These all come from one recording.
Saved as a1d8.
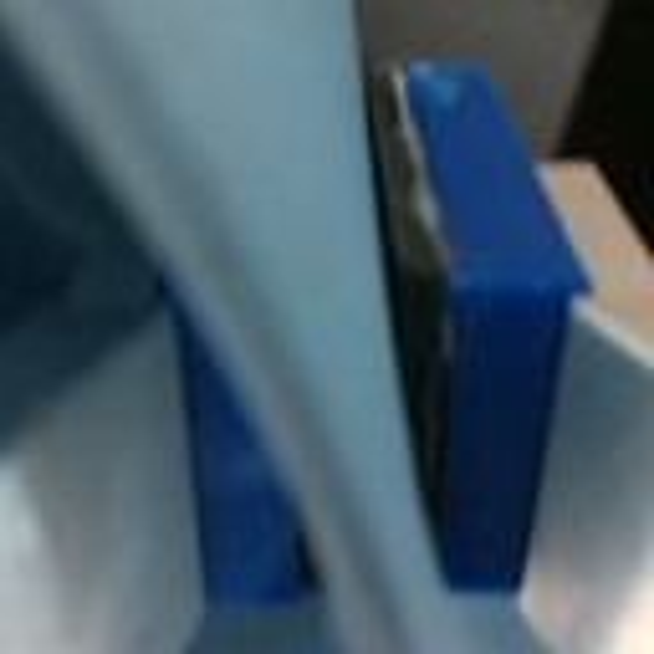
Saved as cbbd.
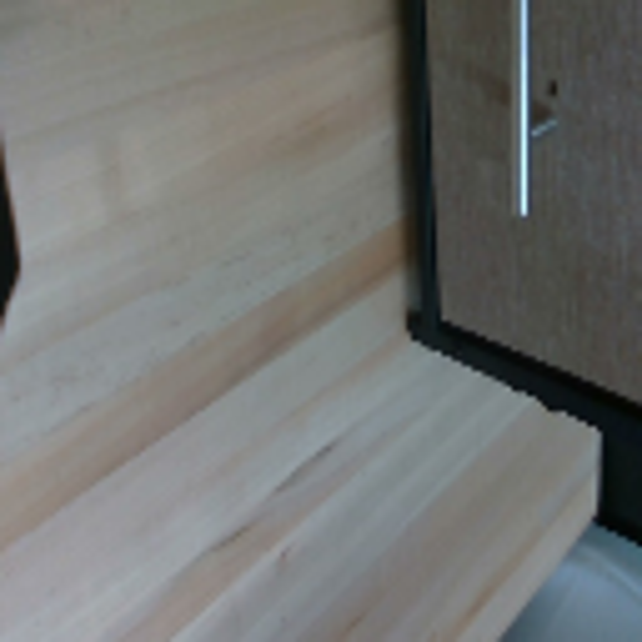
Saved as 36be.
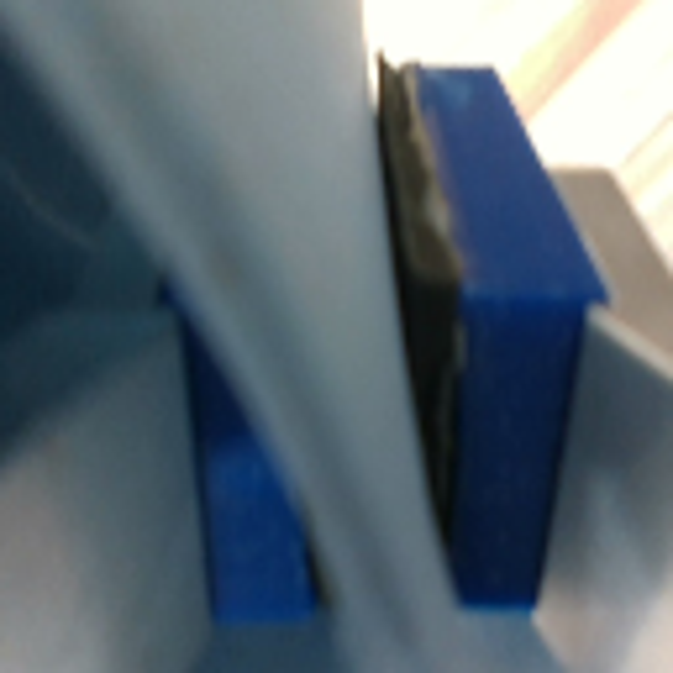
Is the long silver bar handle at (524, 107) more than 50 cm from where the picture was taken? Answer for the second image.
No
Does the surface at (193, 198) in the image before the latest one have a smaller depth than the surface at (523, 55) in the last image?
Yes
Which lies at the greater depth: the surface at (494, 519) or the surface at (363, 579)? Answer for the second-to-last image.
The surface at (494, 519)
